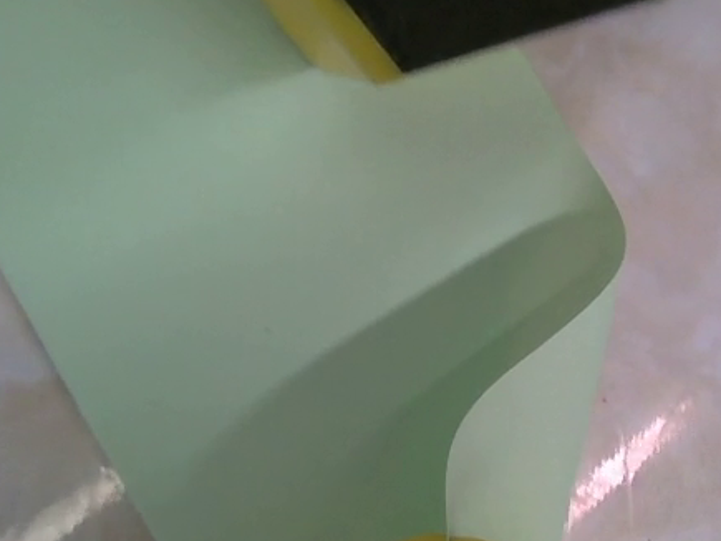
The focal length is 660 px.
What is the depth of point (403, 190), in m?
0.118
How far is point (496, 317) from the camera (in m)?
0.123
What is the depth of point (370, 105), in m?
0.118
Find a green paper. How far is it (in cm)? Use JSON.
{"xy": [277, 268], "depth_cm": 11.1}
